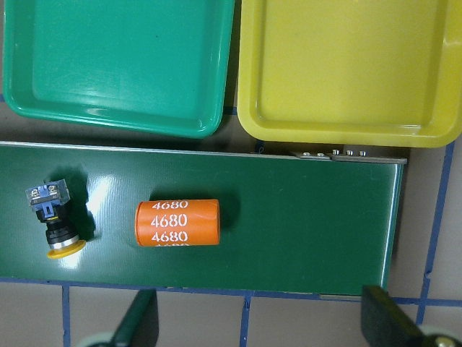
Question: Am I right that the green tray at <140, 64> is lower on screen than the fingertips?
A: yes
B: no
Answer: B

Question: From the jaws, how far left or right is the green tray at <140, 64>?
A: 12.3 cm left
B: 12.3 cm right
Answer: A

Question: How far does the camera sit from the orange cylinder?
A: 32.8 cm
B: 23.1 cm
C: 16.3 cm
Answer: A

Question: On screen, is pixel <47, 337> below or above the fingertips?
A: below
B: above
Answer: A

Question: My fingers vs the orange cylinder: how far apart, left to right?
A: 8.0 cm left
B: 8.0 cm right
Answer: A

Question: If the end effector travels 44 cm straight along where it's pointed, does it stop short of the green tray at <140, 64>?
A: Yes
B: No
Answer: B

